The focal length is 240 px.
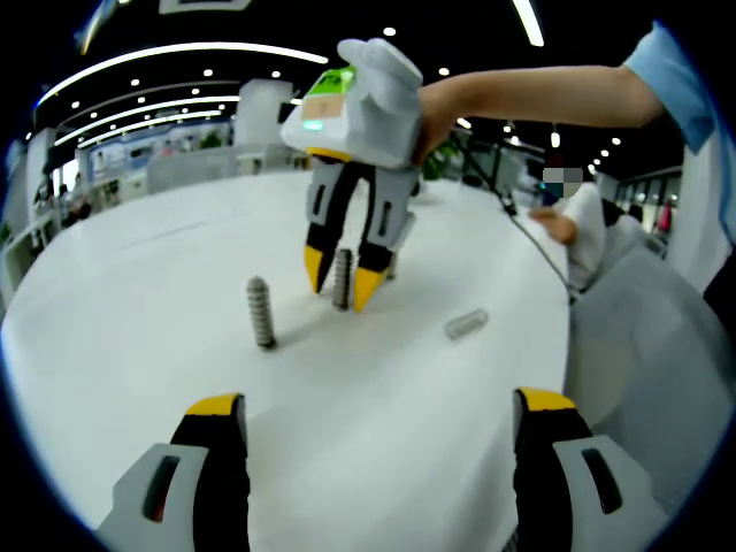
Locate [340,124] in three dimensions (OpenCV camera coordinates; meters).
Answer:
(-0.017, -0.076, 0.100)

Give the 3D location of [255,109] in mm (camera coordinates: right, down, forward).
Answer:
(-2331, -3349, 3462)

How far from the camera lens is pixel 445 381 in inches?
6.58

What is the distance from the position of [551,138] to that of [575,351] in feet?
18.857

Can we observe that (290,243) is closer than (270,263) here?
No

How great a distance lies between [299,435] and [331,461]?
0.082ft

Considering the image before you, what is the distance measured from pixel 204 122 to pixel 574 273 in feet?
19.973

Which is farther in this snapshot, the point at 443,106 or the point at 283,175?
the point at 283,175

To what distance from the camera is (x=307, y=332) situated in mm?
193

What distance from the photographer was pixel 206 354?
5.89 inches

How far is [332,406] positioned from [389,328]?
0.300 feet

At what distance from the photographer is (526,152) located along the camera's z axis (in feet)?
12.730

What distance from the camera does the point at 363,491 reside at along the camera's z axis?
9.3 centimetres

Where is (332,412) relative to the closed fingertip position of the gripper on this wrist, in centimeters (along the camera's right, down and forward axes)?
(-3.0, 2.3, 2.0)

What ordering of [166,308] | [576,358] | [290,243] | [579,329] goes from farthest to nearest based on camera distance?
[290,243] > [579,329] > [576,358] > [166,308]

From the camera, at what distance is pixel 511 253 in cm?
44.7

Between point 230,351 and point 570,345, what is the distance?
36.9cm

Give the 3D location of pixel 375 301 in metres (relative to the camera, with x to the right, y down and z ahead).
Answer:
(0.000, 0.020, 0.244)

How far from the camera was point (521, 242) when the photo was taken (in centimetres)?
55.0

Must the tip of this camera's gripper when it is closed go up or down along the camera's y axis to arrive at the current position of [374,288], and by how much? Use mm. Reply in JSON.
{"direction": "up", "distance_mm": 53}

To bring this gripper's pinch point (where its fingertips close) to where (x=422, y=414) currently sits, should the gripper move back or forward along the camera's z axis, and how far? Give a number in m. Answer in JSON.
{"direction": "forward", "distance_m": 0.025}

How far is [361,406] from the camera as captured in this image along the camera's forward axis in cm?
14.2

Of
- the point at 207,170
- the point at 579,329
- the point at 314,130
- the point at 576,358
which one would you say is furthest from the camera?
the point at 207,170

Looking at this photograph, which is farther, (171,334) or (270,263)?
(270,263)

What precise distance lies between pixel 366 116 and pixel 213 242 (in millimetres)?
324

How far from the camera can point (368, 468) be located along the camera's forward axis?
10.6cm

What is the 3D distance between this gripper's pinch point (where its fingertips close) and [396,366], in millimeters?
62
